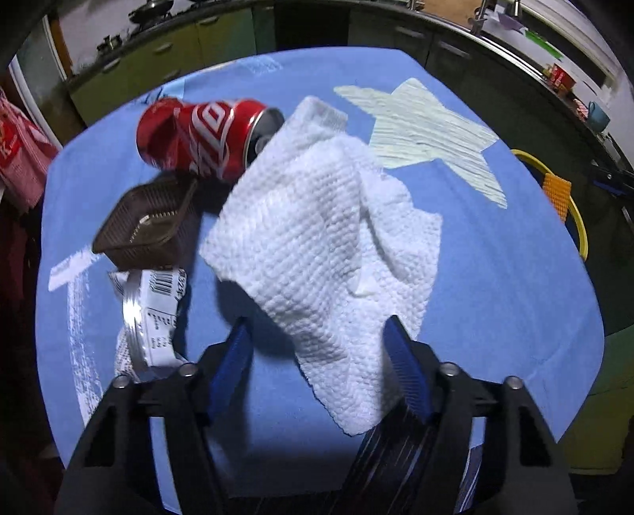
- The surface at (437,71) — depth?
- Measured from the camera, the surface at (437,71) is 56.4 centimeters away.
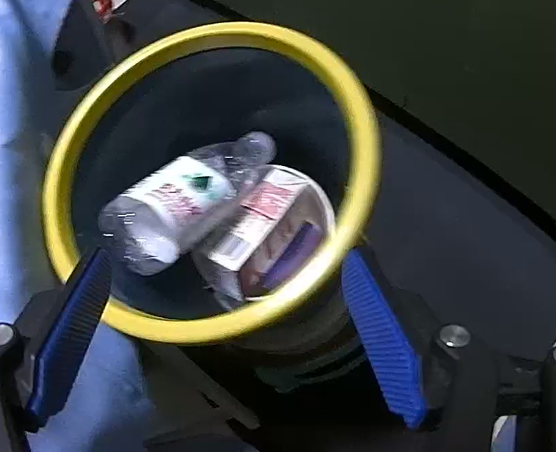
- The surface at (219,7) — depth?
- Measured from the camera, the surface at (219,7) is 116.0 centimeters away.
